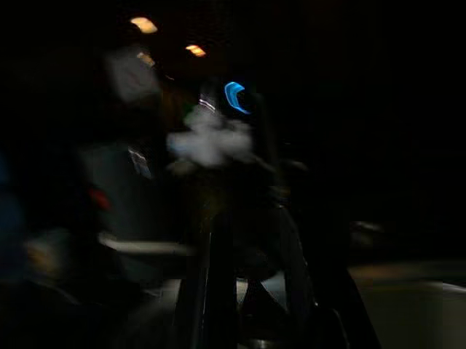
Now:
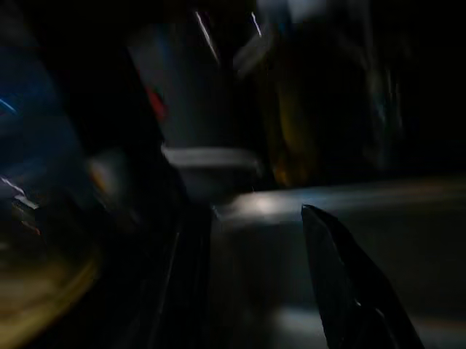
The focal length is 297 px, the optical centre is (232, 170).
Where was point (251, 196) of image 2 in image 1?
hidden
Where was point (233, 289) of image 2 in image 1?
out of view
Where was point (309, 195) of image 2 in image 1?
hidden
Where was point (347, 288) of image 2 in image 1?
on the gripper
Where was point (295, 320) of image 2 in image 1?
out of view
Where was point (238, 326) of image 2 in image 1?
out of view
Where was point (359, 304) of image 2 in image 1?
on the gripper
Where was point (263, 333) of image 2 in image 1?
out of view
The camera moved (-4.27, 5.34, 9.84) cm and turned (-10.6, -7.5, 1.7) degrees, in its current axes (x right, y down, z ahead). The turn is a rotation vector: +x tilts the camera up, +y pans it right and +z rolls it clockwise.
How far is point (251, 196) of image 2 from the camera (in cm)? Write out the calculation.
In image 1: hidden, so can't triangulate
Depth ≈ 40.3 cm
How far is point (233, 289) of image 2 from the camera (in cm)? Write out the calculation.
In image 1: out of view, so can't triangulate
Depth ≈ 39.8 cm
